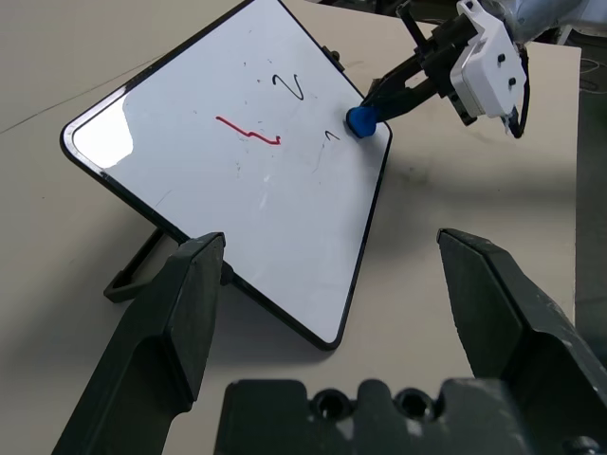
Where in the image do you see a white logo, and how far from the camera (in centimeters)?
I can't see the white logo here.
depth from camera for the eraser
about 37.7 cm
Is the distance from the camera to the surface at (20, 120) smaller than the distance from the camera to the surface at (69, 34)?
yes
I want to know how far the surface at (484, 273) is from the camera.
about 9.4 cm
